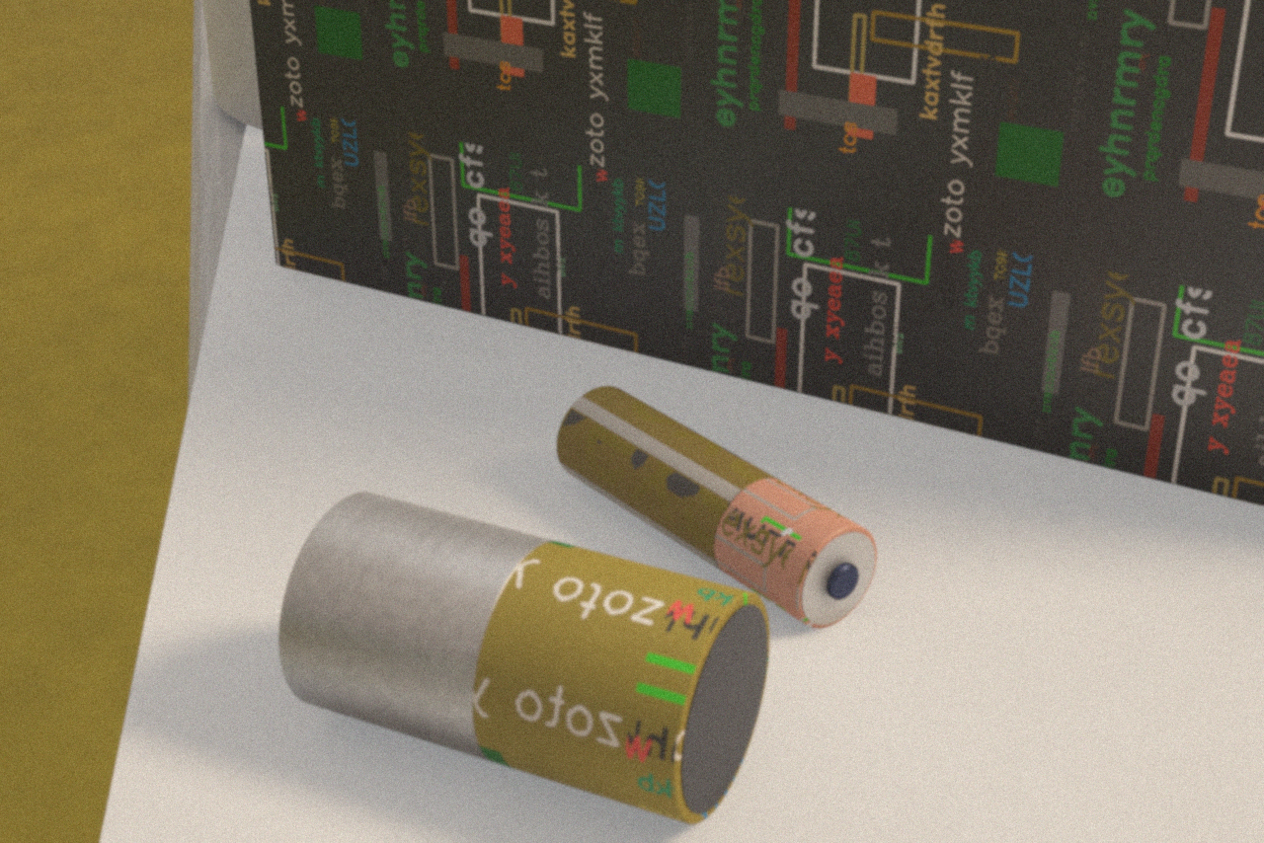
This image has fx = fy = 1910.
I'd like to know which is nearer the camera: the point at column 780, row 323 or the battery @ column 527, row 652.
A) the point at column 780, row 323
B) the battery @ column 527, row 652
B) the battery @ column 527, row 652
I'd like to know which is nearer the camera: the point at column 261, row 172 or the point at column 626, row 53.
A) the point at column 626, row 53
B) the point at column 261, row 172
A) the point at column 626, row 53
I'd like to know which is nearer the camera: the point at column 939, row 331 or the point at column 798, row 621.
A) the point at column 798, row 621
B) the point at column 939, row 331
A) the point at column 798, row 621
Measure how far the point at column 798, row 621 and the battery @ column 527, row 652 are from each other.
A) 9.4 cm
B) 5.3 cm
B) 5.3 cm
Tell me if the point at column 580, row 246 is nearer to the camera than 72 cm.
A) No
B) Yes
B) Yes
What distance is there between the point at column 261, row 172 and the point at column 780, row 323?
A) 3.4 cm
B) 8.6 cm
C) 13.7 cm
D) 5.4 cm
C) 13.7 cm
